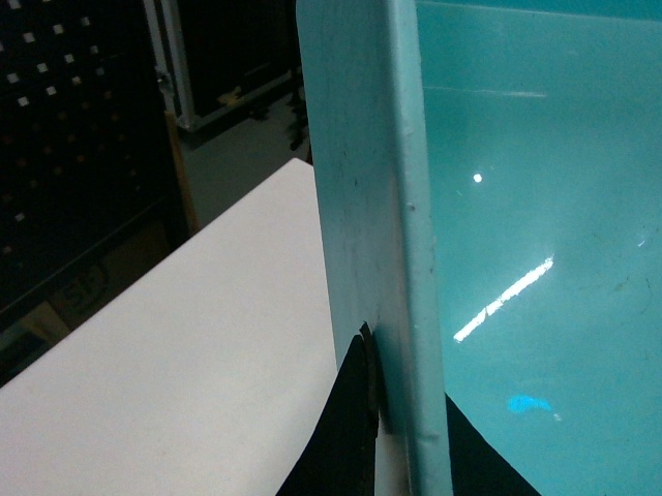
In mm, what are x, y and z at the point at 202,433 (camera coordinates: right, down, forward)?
(-121, 154, 365)

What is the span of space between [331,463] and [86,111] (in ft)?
2.374

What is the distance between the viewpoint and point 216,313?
453 mm

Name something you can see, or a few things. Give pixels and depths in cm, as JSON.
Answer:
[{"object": "black pegboard", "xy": [62, 155], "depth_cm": 62.9}]

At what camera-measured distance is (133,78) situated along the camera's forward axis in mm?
661

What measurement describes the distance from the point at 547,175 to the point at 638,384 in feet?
0.321

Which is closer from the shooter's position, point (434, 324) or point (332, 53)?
point (434, 324)

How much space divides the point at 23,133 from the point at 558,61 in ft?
2.169

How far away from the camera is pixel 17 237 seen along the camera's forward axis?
2.019 ft

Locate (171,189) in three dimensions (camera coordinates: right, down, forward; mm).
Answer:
(-347, -140, 854)

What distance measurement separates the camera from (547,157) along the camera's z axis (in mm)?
185

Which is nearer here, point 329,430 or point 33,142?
point 329,430

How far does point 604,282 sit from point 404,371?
159 mm

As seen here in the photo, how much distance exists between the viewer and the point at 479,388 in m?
0.163

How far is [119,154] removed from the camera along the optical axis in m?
0.715

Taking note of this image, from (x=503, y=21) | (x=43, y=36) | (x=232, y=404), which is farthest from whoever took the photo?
(x=43, y=36)

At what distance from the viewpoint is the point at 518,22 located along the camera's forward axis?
165 millimetres

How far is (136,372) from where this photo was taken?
39.8 cm
